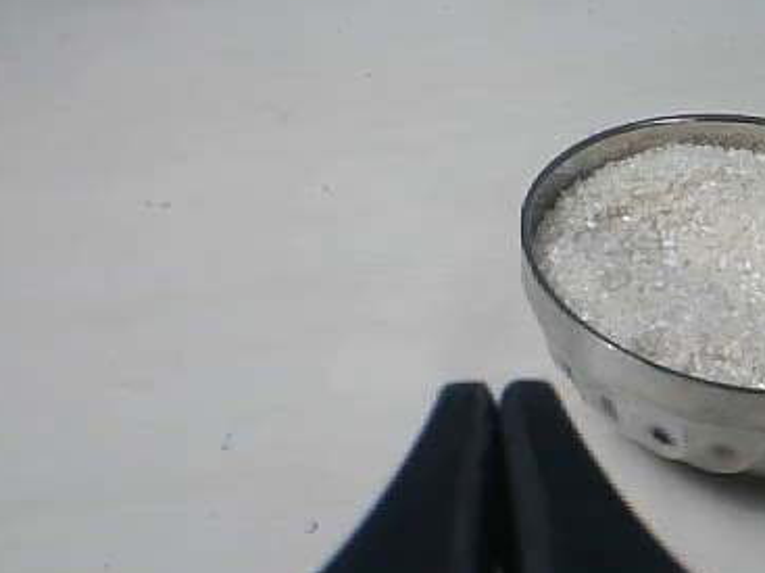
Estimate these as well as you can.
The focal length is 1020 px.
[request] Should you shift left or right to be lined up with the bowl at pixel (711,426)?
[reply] right
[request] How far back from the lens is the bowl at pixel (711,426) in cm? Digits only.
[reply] 27.3
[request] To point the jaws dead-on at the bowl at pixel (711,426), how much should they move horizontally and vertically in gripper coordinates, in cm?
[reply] 5.9 right, 8.4 down
